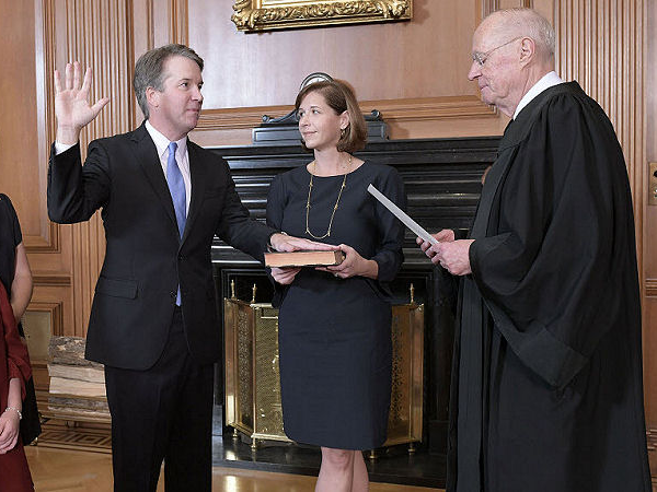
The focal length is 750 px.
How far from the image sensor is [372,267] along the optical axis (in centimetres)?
279

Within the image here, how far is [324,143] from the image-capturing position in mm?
2934

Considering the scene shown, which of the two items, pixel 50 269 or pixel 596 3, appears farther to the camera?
pixel 50 269

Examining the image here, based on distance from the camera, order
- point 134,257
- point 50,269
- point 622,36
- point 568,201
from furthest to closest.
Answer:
point 50,269 > point 622,36 > point 134,257 > point 568,201

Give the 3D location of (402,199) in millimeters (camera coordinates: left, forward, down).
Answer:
(-286, 2943, -181)

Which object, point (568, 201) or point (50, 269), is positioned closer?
point (568, 201)

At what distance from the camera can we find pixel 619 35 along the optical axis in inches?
164

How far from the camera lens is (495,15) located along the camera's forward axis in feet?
7.72

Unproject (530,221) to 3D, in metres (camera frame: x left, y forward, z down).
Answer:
(-0.56, 2.11, -0.07)

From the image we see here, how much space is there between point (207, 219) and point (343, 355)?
0.72m

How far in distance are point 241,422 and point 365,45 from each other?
2.37 meters

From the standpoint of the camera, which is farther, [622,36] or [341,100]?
[622,36]

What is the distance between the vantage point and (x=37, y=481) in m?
3.91

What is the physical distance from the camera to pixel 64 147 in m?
2.20

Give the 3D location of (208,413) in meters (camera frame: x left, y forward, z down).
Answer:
(0.43, 2.66, 0.60)

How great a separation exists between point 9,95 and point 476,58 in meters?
3.91

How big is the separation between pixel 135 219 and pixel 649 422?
3.22 meters

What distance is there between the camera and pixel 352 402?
2818mm

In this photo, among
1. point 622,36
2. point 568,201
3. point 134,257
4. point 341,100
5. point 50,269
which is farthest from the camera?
point 50,269

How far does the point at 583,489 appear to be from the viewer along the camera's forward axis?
2168 millimetres

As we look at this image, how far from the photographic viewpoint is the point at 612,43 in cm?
418

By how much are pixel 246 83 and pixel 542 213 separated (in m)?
2.98

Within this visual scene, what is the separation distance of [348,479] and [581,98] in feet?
5.28
